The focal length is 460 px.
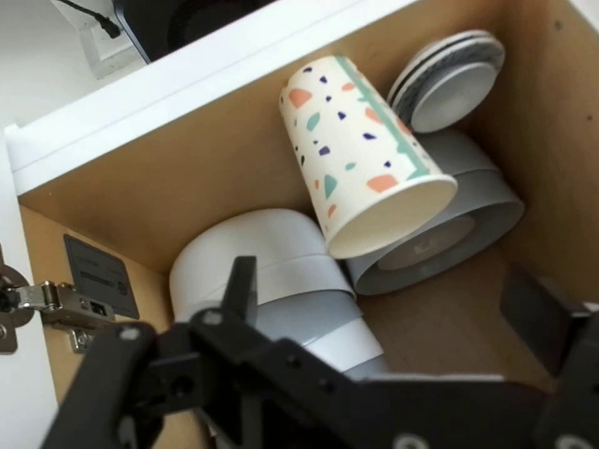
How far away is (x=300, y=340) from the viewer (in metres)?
0.374

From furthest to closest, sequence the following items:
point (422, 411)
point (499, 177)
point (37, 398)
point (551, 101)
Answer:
point (499, 177) > point (551, 101) > point (37, 398) > point (422, 411)

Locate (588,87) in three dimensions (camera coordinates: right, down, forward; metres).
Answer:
(0.177, -0.084, 0.284)

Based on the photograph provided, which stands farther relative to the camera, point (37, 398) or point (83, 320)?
point (83, 320)

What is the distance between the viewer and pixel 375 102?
0.279 metres

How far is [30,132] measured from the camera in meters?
0.302

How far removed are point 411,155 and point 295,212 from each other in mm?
205

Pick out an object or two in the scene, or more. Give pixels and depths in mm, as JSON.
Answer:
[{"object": "metal hinge", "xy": [40, 299], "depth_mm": 250}, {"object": "coffee cup", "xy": [362, 153], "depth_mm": 256}, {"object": "dark label", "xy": [102, 275], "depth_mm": 356}]

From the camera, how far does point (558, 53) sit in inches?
11.58

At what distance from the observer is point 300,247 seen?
1.358 ft

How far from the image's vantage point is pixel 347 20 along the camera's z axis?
0.290 m

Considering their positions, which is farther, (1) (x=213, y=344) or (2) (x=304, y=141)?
(2) (x=304, y=141)

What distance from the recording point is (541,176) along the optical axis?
37.7 cm

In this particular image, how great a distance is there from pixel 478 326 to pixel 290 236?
10.23 inches

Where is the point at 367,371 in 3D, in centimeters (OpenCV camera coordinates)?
(5.6, 12.3, 38.3)

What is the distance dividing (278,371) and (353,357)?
1.007ft

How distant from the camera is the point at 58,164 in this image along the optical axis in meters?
0.291

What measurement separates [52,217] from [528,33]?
0.351 m
